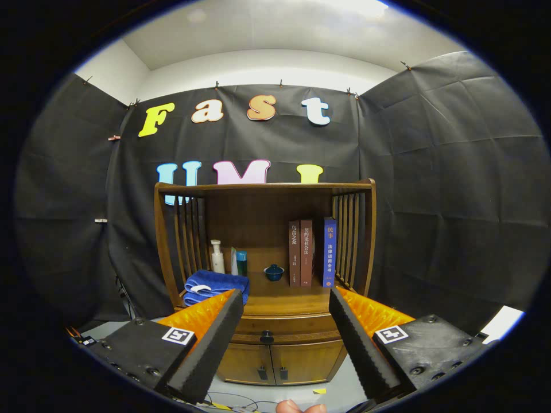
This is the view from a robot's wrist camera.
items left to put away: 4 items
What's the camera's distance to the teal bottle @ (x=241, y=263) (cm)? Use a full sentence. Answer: The camera's distance to the teal bottle @ (x=241, y=263) comes out to 63.2 cm.
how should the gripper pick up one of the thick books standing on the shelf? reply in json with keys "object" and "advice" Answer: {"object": "book", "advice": "grip it firmly across the spine, pull it straight out and keep it upright so its neighbours don't topple"}
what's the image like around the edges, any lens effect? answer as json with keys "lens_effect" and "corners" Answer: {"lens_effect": "wide fisheye-style distortion", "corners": "black"}
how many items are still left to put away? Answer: 4 items
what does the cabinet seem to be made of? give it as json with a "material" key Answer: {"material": "wood"}
